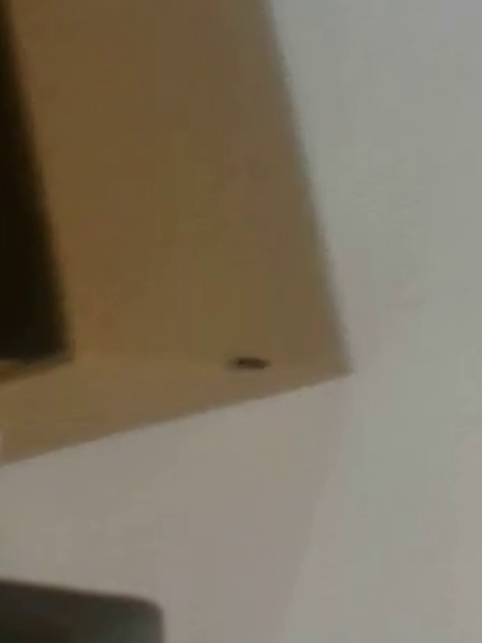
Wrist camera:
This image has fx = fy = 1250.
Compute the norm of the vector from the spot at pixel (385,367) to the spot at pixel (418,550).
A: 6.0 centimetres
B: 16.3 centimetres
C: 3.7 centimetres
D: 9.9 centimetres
D
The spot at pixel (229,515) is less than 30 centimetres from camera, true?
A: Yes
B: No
B
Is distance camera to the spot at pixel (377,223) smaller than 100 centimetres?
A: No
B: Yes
B
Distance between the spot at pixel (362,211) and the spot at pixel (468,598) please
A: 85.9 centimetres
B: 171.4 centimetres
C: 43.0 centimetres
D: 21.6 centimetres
D
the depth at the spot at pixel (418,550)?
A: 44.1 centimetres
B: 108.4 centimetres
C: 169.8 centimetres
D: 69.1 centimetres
D
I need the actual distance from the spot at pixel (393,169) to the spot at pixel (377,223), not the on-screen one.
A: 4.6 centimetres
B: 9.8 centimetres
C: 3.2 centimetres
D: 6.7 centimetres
C
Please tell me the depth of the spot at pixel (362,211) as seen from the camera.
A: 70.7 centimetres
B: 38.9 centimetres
A
